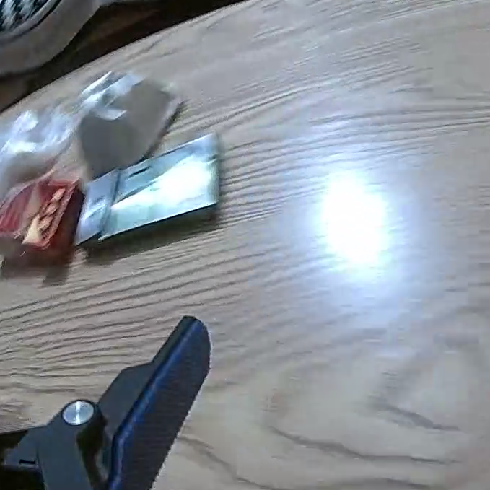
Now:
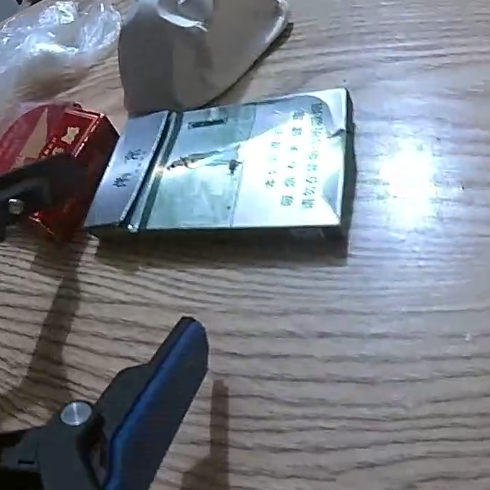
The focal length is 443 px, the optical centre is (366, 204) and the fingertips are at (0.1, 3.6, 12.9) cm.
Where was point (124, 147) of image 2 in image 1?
[92, 197]
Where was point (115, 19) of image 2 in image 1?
[67, 120]
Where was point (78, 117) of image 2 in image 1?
[59, 184]
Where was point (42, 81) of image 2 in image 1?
[25, 171]
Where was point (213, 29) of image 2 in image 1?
[134, 115]
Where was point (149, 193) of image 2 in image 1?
[110, 218]
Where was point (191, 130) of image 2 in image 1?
[131, 177]
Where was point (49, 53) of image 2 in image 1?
[25, 151]
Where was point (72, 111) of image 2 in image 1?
[54, 183]
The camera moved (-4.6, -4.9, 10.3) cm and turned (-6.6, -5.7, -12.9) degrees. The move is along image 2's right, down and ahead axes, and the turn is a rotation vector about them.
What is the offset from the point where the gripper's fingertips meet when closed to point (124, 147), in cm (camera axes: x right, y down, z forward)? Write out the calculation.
In image 1: (92, 197)
Lens distortion: too large to triangulate
Estimated depth ≈ 16.4 cm
Right of the camera ≈ -10.1 cm
Down from the camera ≈ -2.4 cm
From the fingertips = (right, down, depth) - fingertips = (-10.1, -2.4, 16.4) - (0.1, 3.6, 12.9) = (-10.2, -6.0, 3.5) cm
Between the fingers? no
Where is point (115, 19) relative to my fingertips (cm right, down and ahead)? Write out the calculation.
In image 1: (67, 120)
Lens distortion: too large to triangulate
Estimated depth ≈ 24.0 cm
Right of the camera ≈ -16.6 cm
Down from the camera ≈ -12.2 cm
From the fingertips = (right, down, depth) - fingertips = (-16.6, -12.2, 24.0) - (0.1, 3.6, 12.9) = (-16.7, -15.8, 11.1) cm
Between the fingers? no
